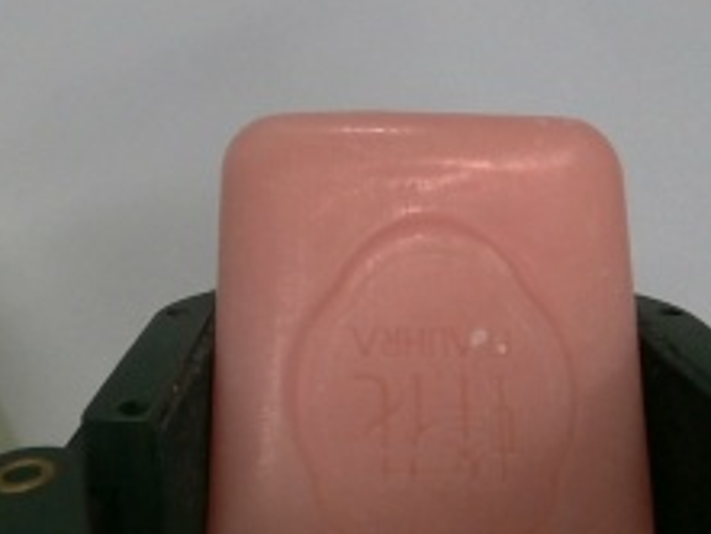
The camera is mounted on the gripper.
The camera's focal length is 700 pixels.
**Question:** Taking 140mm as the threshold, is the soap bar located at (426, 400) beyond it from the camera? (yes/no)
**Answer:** No.

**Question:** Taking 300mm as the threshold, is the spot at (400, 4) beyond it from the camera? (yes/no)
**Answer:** No.

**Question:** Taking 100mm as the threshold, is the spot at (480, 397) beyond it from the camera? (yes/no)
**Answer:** No.

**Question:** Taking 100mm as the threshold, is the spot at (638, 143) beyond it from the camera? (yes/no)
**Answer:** Yes.

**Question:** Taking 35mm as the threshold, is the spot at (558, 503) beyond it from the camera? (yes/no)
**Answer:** Yes.

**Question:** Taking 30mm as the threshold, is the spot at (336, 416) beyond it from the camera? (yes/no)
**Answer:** Yes.

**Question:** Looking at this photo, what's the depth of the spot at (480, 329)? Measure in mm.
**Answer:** The spot at (480, 329) sits about 76mm away.

